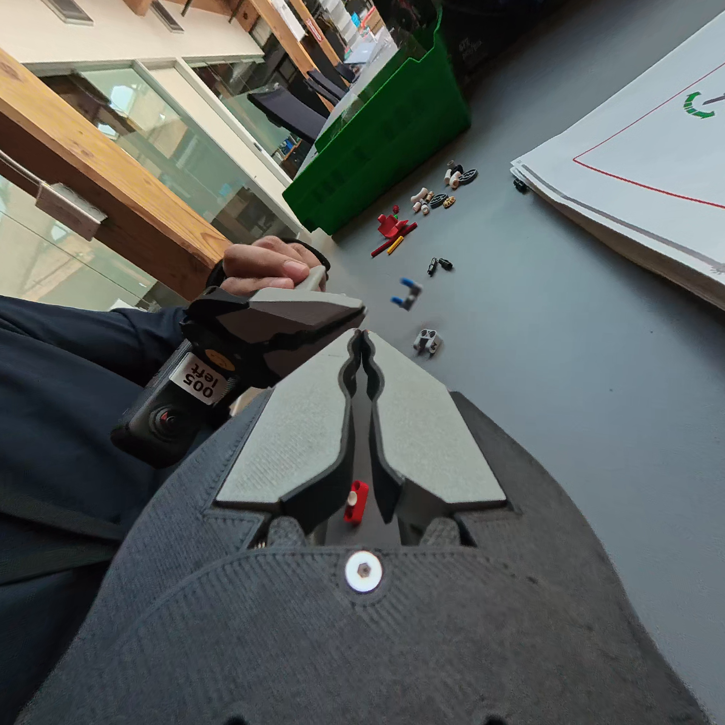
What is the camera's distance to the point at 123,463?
276mm

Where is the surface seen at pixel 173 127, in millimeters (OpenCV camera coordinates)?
(-2249, -2787, 3613)

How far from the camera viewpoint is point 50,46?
8.230 feet

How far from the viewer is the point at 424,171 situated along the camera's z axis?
0.408 meters

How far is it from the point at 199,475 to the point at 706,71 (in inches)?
13.02

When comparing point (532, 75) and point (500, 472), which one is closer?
point (500, 472)

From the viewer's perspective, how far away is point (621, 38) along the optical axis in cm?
26.9

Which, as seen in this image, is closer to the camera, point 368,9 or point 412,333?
point 412,333

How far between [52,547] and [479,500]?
314 millimetres

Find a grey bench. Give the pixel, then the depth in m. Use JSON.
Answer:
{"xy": [549, 392], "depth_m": 0.145}

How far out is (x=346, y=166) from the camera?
1.425 ft

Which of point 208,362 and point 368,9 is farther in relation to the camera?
point 368,9

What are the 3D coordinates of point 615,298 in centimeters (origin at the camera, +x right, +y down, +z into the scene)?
(12.3, -3.1, 14.8)

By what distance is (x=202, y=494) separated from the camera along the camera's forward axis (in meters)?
0.066

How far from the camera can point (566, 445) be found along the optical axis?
0.420 ft

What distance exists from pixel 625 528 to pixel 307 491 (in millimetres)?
111

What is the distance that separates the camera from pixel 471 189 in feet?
0.983

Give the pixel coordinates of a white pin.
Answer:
(353, 501)

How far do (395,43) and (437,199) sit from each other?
14.48 inches
